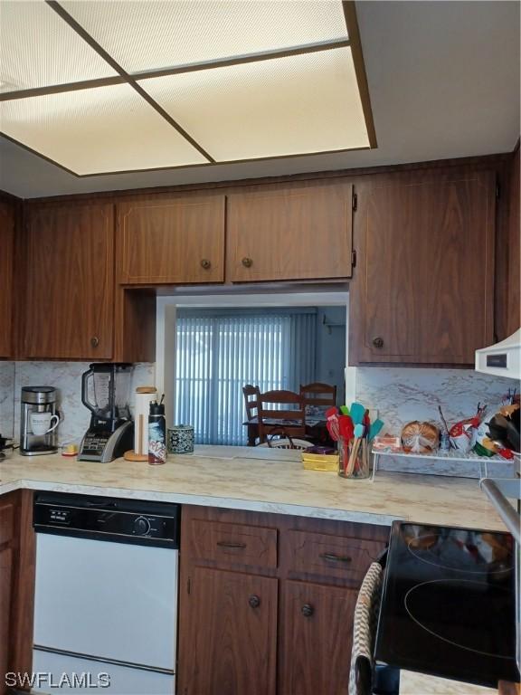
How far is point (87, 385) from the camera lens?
2400mm

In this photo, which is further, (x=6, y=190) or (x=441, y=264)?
(x=6, y=190)

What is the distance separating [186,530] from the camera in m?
1.75

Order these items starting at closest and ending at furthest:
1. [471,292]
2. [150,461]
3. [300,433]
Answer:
[471,292] → [150,461] → [300,433]

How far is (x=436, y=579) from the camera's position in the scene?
111 cm

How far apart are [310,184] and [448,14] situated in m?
0.96

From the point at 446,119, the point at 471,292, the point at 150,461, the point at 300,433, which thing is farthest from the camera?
the point at 300,433

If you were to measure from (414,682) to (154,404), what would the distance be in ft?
5.50

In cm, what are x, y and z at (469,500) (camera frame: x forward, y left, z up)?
(175, -77, -57)

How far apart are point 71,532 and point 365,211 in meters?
1.74

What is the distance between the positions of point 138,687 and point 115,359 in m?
1.32

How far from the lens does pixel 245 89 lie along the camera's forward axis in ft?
4.43

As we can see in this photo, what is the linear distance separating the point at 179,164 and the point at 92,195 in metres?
0.62

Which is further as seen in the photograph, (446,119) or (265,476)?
(265,476)

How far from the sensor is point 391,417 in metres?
2.15

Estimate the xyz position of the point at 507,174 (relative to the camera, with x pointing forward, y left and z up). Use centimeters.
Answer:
(178, -93, 65)

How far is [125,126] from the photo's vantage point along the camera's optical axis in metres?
1.60

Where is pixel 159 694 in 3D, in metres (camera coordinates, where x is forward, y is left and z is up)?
(1.72, 0.37, -1.26)

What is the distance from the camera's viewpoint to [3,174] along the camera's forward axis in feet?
6.81

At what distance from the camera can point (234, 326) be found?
6.32m

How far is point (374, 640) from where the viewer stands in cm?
101

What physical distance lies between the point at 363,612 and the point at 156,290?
1.78 metres

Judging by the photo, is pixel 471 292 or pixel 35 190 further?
pixel 35 190
